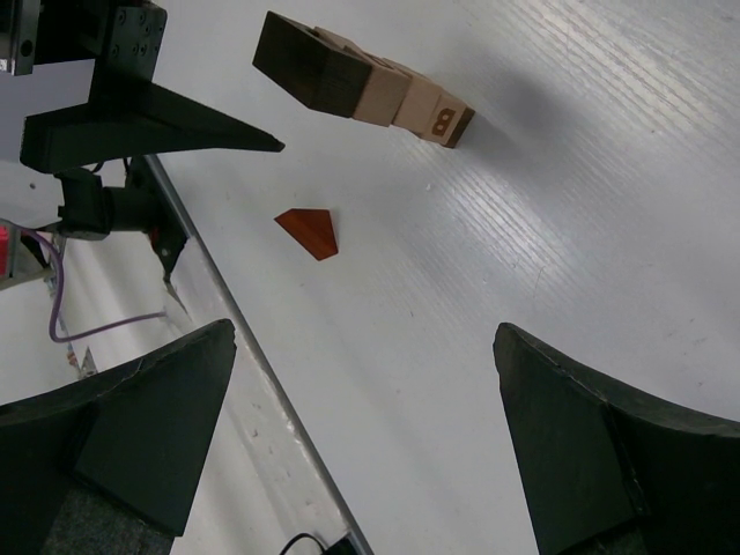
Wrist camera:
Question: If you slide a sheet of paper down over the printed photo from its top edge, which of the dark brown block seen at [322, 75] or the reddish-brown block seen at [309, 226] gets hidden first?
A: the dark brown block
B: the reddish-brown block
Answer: A

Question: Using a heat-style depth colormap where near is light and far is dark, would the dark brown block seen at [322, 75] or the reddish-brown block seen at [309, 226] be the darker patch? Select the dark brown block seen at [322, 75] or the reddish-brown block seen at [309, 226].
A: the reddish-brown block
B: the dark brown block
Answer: A

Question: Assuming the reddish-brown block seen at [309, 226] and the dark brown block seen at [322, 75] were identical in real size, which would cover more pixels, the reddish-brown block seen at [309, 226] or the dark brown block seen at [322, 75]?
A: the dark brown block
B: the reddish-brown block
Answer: A

